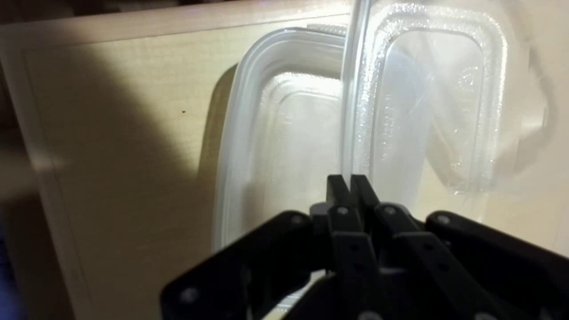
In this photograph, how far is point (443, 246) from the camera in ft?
0.321

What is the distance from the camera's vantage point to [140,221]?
29.9 centimetres

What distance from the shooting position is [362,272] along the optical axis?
87 millimetres

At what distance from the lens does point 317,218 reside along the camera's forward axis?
13.1 centimetres

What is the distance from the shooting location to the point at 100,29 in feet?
0.887

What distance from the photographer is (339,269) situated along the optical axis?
8.8 cm

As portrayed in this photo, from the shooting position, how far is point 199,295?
0.085m

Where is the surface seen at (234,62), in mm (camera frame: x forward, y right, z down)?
(292, -47, -88)

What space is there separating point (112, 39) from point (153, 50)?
0.033m

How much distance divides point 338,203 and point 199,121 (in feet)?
0.645

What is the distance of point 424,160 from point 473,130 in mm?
63

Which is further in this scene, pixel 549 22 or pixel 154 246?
pixel 549 22

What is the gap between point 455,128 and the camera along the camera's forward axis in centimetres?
33.0

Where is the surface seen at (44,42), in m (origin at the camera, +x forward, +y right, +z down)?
(0.265, -0.197, -0.097)

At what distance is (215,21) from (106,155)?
0.152 metres

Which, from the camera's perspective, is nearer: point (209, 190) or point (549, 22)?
point (209, 190)

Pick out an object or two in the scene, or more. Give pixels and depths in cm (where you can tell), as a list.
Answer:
- held bowl [353,102]
- resting bowl [297,134]: 30.4 cm

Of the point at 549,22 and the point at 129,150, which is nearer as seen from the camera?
the point at 129,150
